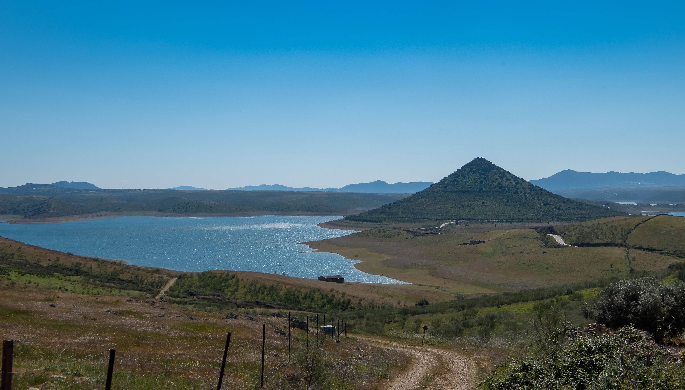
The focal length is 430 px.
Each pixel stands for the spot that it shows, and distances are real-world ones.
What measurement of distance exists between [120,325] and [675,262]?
6136cm

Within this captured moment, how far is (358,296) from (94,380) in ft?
149

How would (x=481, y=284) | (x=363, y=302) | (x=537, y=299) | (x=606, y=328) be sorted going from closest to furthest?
(x=606, y=328) < (x=537, y=299) < (x=363, y=302) < (x=481, y=284)

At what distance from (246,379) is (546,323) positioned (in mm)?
16147

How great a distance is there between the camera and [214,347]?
731 inches

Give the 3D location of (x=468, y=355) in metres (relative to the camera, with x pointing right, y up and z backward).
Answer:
(6.35, -8.09, -22.28)

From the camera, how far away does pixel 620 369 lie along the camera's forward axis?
919cm

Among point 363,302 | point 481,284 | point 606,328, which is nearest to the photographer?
point 606,328

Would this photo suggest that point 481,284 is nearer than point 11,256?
No

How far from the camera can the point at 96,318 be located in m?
22.9

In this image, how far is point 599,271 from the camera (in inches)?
2636

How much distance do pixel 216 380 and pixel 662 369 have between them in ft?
34.8

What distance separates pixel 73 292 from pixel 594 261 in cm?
7248

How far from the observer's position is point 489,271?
77.5 metres

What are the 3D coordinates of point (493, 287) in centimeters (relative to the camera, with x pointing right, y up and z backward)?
(2307, -1419, -6725)

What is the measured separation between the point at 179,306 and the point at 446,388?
2864 cm

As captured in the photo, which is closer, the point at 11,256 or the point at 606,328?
the point at 606,328

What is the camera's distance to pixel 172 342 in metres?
19.0

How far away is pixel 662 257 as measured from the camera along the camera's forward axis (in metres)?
69.9

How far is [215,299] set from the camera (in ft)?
147

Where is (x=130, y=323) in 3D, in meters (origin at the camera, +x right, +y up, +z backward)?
(-11.14, -6.74, -22.70)

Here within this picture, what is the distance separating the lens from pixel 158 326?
2286cm
